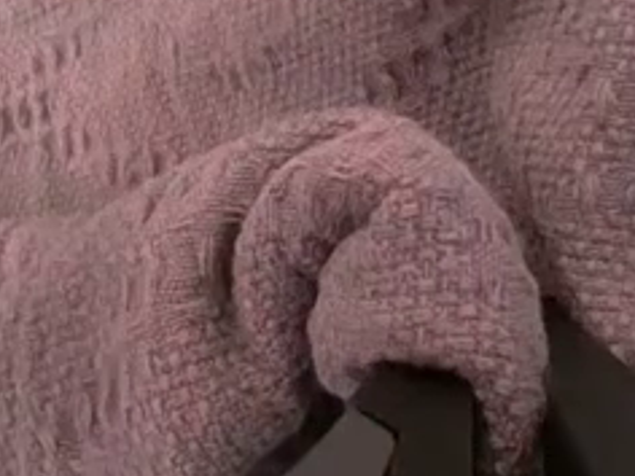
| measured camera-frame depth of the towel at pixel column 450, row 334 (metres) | 0.085 |
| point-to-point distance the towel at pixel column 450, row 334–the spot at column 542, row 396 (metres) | 0.011 |
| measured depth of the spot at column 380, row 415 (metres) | 0.073 |
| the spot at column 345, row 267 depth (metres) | 0.099 |
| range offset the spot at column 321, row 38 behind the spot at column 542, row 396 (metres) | 0.061 |
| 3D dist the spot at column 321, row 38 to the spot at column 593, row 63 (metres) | 0.049 |
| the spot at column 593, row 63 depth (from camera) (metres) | 0.106 |
